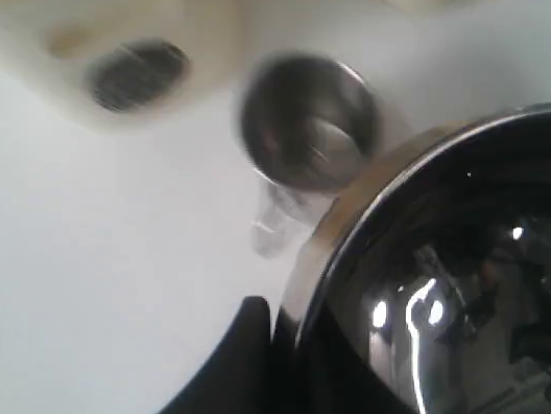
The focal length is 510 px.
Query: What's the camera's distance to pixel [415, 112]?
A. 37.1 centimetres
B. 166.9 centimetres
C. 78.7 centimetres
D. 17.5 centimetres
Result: A.
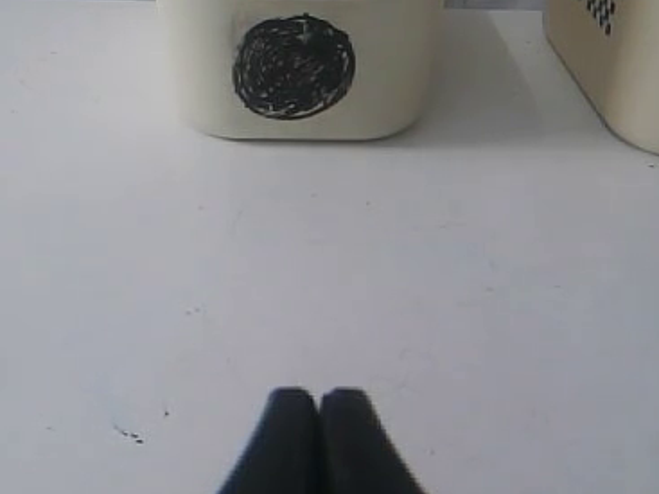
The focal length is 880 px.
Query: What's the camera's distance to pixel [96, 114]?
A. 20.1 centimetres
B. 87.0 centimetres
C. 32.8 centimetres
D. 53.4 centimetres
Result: D.
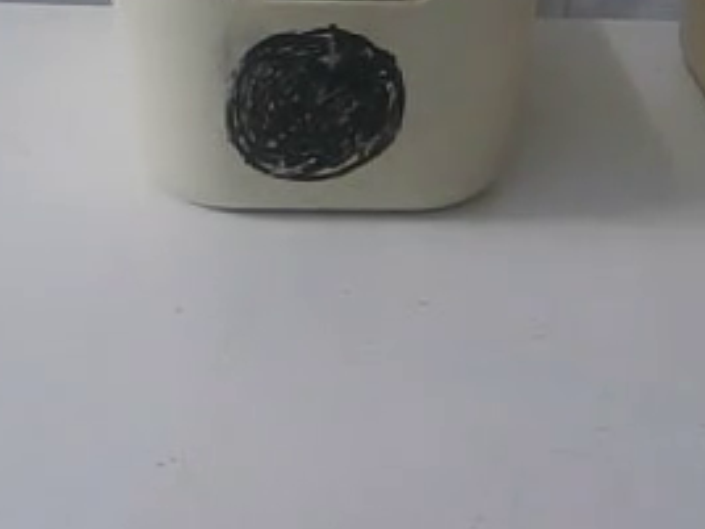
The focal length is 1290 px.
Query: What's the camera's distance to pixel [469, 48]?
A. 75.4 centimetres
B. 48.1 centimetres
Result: B.
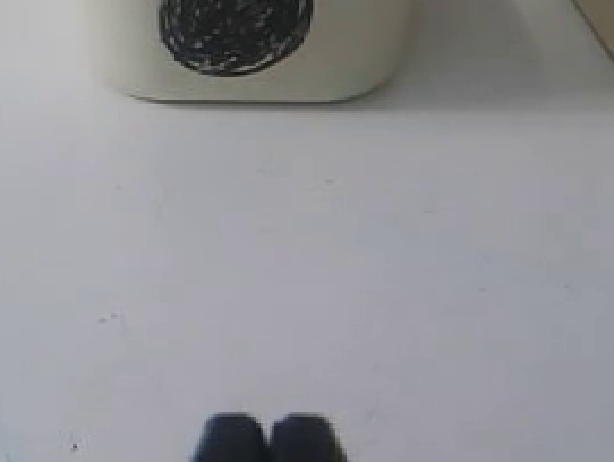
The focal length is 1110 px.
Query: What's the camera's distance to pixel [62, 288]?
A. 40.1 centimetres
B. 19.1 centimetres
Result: A.
